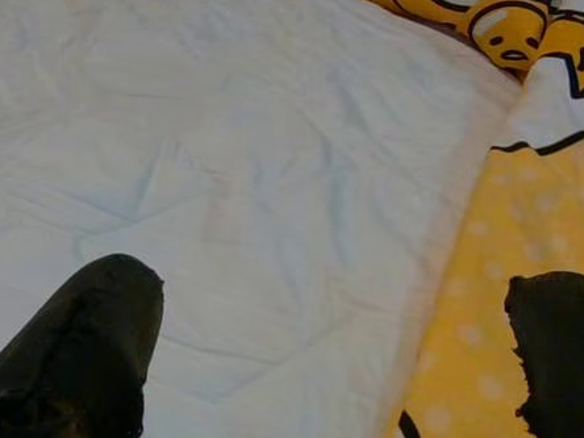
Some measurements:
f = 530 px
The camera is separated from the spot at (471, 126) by 41.4 centimetres.
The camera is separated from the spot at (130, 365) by 8.0 centimetres.
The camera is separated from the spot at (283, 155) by 37.4 centimetres.
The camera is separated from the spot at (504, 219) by 30.5 centimetres.
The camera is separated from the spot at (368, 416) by 24.0 centimetres.
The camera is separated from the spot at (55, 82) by 42.2 centimetres.
